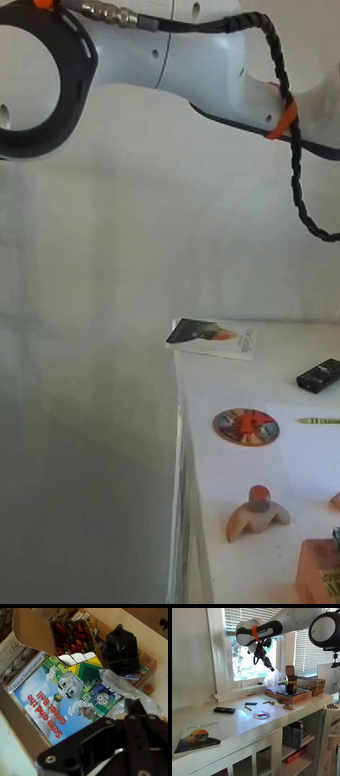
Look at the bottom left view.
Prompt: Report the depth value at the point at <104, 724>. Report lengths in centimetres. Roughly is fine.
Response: 12

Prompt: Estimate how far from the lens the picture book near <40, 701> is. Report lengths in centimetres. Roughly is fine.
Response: 41

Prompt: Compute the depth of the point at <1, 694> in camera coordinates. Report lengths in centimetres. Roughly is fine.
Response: 49

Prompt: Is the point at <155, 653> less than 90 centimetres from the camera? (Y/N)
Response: Y.

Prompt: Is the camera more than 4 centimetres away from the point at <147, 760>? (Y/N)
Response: Y.

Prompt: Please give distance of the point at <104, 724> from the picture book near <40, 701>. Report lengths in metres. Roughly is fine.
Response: 0.31

